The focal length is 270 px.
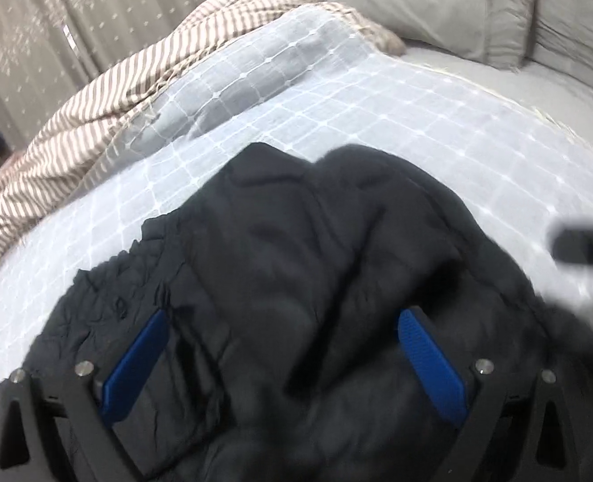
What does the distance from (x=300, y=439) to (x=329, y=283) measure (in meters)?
0.093

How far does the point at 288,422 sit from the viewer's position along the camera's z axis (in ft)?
0.438

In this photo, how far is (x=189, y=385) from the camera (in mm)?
157

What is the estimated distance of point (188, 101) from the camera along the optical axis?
475 mm

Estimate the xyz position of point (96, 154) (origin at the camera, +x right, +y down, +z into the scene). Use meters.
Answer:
(-0.434, -0.189, 0.460)

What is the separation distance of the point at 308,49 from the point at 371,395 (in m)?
0.652

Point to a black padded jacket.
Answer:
(316, 272)

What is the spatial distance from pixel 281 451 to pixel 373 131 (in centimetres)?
37.5

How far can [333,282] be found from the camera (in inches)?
5.52

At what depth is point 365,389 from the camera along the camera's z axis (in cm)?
13.4

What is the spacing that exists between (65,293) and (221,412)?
284 millimetres

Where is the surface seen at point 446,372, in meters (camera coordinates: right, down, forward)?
(0.047, 0.040, 0.068)

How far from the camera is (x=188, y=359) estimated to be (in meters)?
0.170

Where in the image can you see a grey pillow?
(441, 1)

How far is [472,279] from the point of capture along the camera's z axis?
0.163 m

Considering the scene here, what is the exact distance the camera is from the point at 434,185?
20.6 centimetres

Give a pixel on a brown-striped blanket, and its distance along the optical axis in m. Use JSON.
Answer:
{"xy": [84, 131], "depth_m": 0.447}

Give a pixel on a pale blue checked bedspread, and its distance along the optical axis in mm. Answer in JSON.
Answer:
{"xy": [404, 121], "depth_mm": 352}

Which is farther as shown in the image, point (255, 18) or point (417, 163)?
point (255, 18)

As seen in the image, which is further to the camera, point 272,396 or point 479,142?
point 479,142

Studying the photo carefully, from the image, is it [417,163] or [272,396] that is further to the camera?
[417,163]
